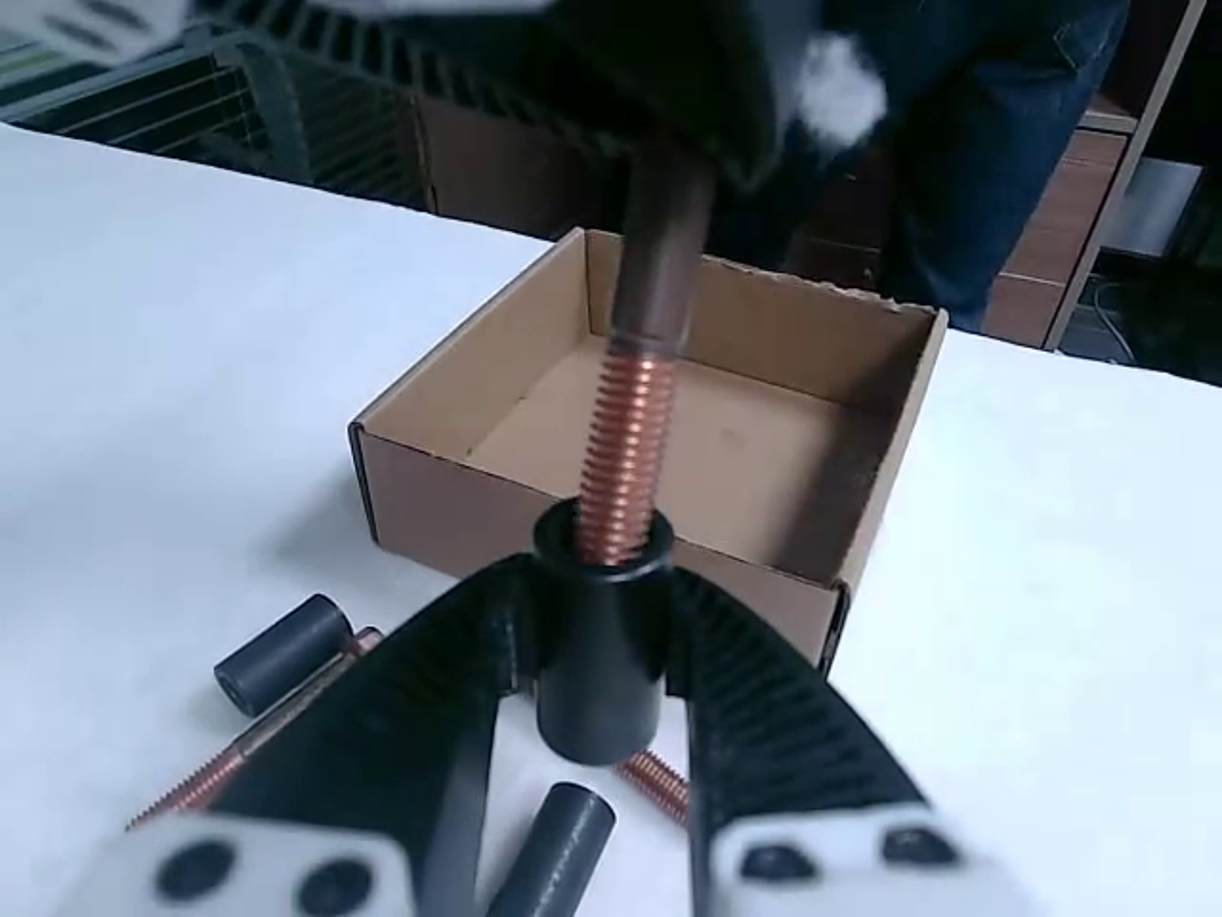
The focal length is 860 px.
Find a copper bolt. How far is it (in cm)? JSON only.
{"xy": [631, 449], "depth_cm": 11.7}
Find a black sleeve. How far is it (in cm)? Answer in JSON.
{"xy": [600, 673], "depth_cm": 12.8}
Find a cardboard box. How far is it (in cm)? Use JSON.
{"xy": [459, 516], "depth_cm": 27.2}
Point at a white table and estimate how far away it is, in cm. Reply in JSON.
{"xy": [172, 325], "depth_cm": 39.6}
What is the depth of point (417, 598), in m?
0.28
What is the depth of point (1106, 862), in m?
0.22
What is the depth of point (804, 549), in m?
0.31
